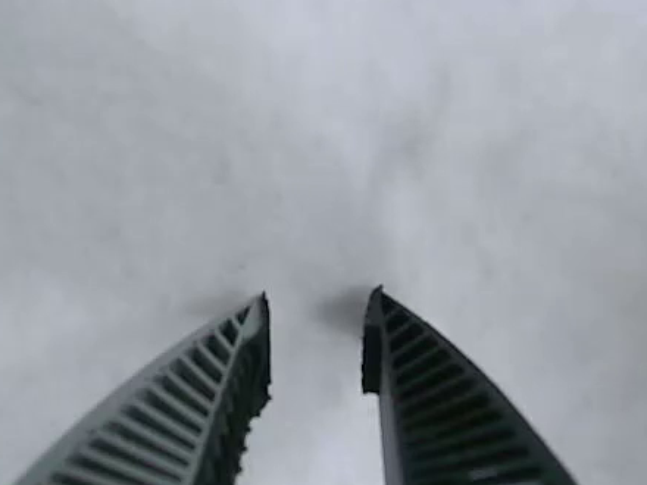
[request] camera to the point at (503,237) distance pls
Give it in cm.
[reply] 12.1 centimeters
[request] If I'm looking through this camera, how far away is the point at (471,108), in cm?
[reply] 11.4 centimeters
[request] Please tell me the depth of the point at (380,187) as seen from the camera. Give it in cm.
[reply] 11.8 centimeters
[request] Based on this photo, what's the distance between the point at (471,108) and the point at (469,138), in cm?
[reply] 0.5 centimeters
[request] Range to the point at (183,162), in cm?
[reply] 11.7 centimeters
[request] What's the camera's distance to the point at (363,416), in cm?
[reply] 13.3 centimeters
